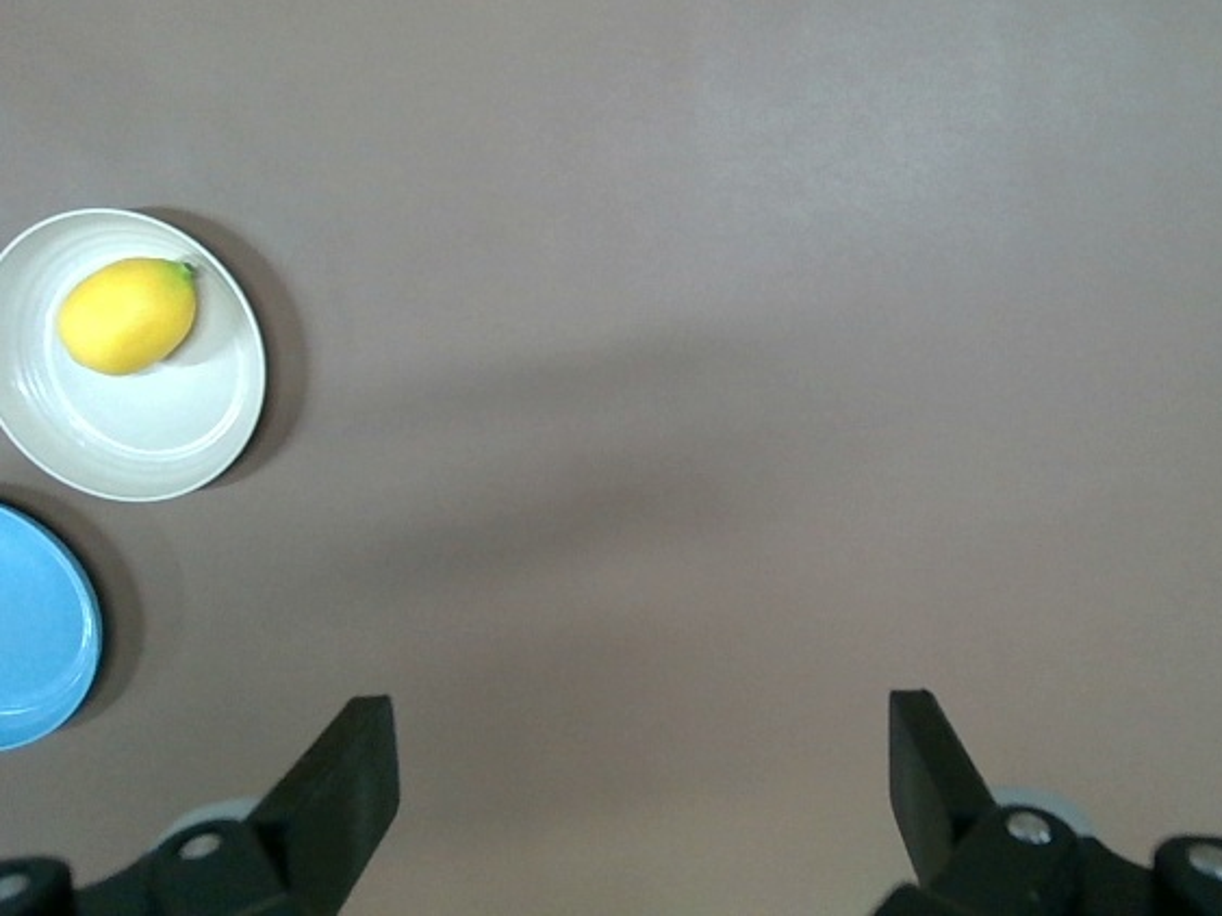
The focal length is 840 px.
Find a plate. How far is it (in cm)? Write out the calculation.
Pixel: (157, 433)
Edges: (133, 213), (133, 500)
Apparent size = 500 - 213 = 287 px
Real size ~ 19.4 cm
Depth = focal length * real size / apparent size = 840 * 19.4 / 287 = 56.8 cm
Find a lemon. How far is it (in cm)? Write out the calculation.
Pixel: (122, 320)
Edges: (107, 265), (155, 361)
Apparent size = sqrt((155 - 107)**2 + (361 - 265)**2) = 107 px
Real size ~ 6.3 cm
Depth = focal length * real size / apparent size = 840 * 6.3 / 107 = 49.5 cm
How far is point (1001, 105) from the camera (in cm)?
52.5
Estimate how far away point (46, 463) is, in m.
0.574
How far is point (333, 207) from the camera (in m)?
0.552
